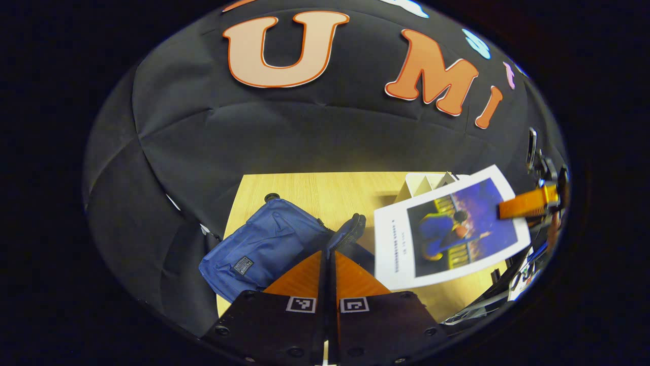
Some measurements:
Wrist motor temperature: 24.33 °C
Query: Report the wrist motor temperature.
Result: The wrist motor temperature is 24.33 °C.
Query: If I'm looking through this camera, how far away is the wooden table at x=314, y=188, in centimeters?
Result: approximately 61.0 cm
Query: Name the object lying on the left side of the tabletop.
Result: A dark blue fabric bag
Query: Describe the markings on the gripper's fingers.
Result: Each finger has a square black-and-white fiducial marker on it.
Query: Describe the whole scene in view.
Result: A fisheye view shows a light wooden table against a black cloth backdrop, with a gripper's two fingers at the bottom. A dark blue fabric bag lies on the table, and a white-bordered printed picture is held up on the right by an orange clip-like piece. Large orange letters and some smaller colourful ones decorate the backdrop.
